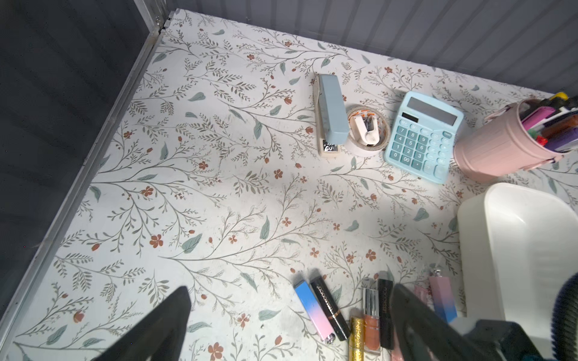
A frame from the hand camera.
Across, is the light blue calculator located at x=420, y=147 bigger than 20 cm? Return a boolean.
false
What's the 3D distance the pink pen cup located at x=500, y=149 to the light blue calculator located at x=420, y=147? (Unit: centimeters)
about 11.2 cm
